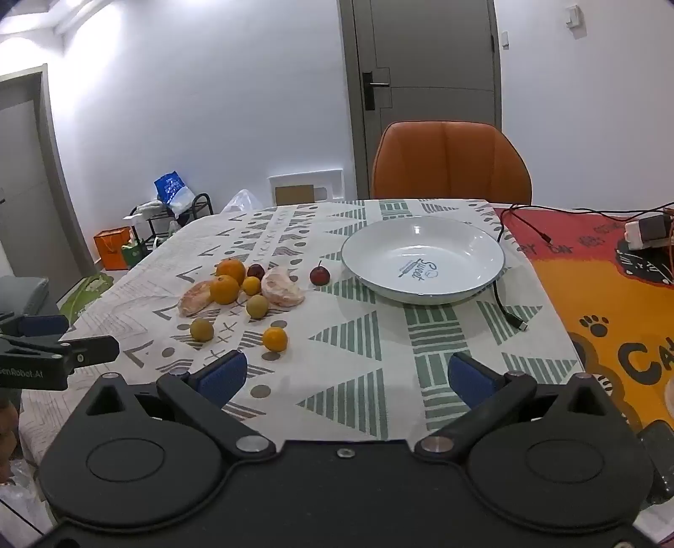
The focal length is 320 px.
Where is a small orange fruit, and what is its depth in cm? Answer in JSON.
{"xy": [275, 338], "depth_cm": 30.0}
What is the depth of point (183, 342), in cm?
32.0
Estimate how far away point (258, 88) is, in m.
1.572
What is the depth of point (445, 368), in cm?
26.5
